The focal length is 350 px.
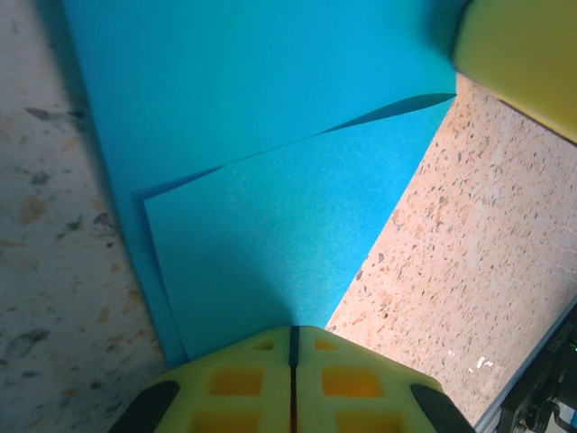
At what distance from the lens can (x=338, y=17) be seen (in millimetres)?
69

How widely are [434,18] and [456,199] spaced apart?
0.07 m

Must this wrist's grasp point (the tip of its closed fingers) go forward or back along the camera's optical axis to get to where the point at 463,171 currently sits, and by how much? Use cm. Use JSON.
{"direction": "forward", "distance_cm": 3.3}

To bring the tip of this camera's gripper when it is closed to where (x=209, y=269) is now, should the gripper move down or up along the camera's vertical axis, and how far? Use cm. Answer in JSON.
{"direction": "up", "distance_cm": 2.4}

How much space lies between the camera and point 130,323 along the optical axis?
65 mm

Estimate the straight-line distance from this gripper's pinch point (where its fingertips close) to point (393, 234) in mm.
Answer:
46

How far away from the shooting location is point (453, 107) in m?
0.11

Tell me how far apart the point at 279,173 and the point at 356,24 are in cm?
3.5

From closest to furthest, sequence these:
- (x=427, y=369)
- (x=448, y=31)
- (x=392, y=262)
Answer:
(x=448, y=31)
(x=392, y=262)
(x=427, y=369)

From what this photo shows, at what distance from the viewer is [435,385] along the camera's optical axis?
0.06m

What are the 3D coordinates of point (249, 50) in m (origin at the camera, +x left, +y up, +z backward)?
(0.007, 0.029, -0.061)

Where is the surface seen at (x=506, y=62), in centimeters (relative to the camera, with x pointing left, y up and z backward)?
(-4.5, 3.2, -7.2)

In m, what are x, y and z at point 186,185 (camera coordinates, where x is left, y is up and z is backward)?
(0.018, 0.005, -0.061)

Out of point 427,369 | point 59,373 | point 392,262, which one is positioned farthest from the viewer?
point 427,369

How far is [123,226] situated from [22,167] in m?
0.02

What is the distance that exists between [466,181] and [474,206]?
1.6 cm

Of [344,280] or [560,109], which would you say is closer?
[560,109]

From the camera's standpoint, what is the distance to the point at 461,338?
0.18m

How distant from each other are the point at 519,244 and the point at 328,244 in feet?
0.50

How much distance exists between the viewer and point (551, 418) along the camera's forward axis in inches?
12.71

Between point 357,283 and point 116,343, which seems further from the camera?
point 357,283

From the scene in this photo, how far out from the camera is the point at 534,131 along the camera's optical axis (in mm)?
155

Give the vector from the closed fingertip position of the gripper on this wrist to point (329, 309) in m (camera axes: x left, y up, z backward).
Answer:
(-0.010, 0.008, -0.007)

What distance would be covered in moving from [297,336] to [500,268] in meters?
0.15

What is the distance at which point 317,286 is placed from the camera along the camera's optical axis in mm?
93

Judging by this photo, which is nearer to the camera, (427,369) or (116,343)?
(116,343)

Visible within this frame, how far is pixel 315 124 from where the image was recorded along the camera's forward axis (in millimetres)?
75
